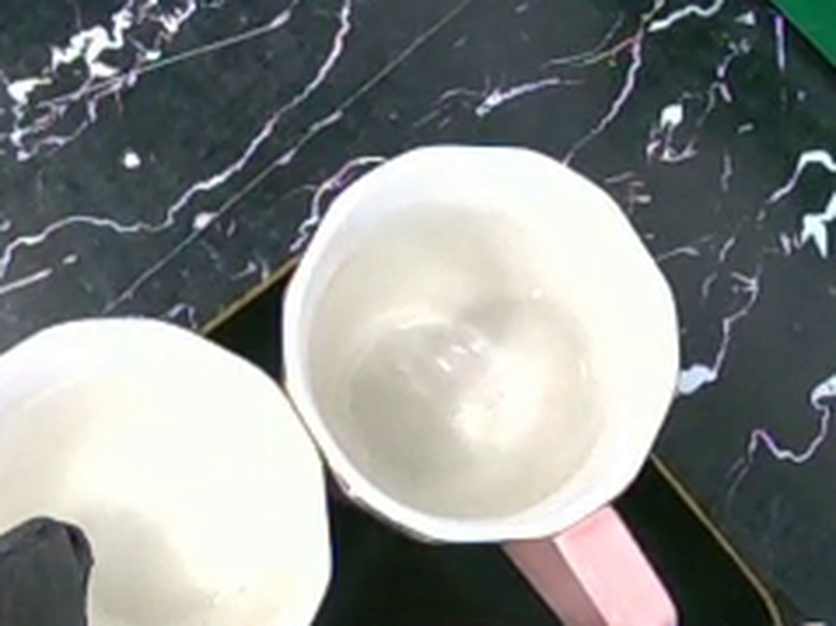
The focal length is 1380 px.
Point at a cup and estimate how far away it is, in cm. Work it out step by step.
Pixel: (480, 333)
Endpoints: (299, 407), (669, 407)
Size in the image = 669 - 299 = 370 px
Real size ≈ 7.6 cm
Depth = focal length * real size / size in the image = 1380 * 7.6 / 370 = 28.3 cm
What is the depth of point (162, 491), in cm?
27.4
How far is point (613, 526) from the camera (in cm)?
29.5
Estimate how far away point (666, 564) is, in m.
0.395
